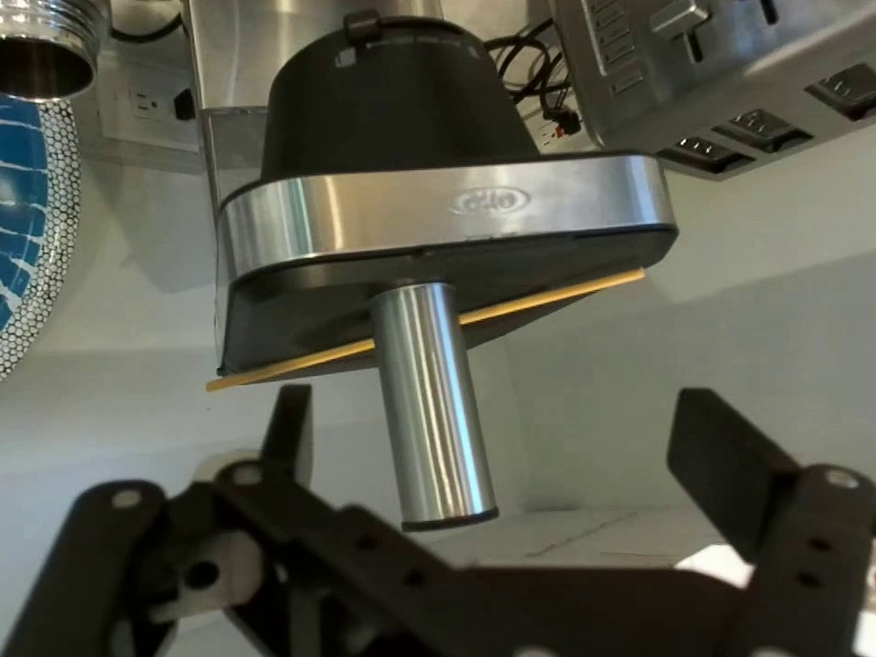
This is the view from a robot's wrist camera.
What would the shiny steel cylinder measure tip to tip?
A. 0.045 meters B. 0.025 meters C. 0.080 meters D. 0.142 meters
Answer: C
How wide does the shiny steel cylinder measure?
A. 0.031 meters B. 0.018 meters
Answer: A
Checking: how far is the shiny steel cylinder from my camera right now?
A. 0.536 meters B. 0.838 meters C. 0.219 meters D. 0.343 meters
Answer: C
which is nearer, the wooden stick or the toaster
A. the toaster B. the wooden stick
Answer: B
